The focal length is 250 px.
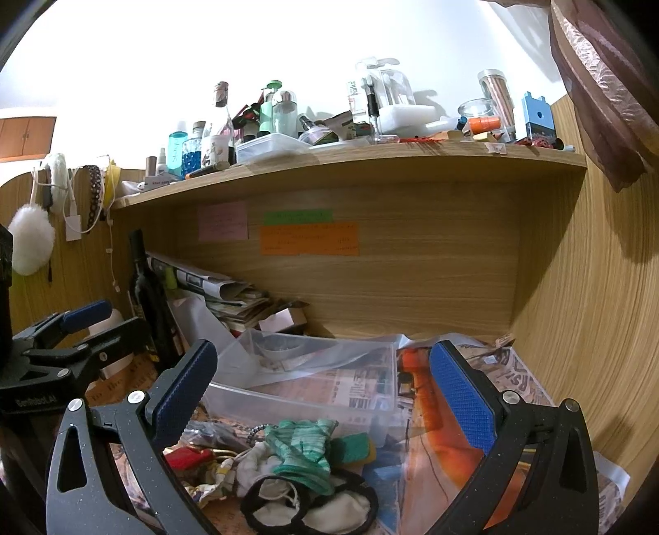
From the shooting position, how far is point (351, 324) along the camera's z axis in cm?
50.8

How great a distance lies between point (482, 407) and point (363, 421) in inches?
8.78

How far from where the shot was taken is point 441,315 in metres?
0.449

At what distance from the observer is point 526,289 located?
0.339m

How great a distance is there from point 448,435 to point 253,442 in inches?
9.99

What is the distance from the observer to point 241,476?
0.179 m

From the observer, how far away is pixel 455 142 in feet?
0.643

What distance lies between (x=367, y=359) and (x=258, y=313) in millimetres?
227

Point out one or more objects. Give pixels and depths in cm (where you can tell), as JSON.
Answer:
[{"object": "green striped cloth", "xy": [305, 445], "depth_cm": 21.2}, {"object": "wooden wall", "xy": [597, 309]}, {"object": "clear plastic bin", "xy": [313, 391]}]

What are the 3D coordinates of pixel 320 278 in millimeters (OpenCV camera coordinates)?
(-6, 12, 506)

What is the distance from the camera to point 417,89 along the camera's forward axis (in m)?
0.372

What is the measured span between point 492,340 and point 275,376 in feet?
1.410

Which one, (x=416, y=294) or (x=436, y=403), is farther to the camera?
(x=416, y=294)

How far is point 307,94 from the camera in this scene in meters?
0.430

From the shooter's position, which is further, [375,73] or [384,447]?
[375,73]

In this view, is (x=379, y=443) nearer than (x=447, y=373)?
No

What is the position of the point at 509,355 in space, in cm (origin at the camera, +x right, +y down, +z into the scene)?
(36.5, 16.4, 38.1)

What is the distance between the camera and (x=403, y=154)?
0.707 feet
